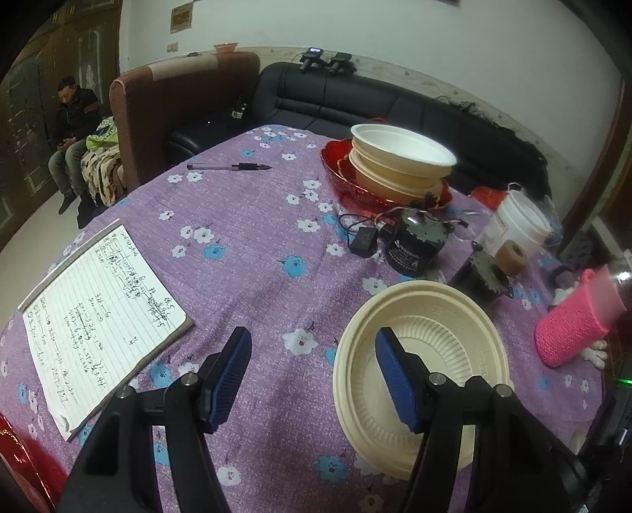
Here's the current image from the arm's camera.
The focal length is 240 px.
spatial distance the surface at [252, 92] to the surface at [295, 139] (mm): 1072
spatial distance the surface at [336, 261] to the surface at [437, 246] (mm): 103
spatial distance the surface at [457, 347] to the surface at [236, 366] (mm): 177
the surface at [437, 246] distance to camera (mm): 215
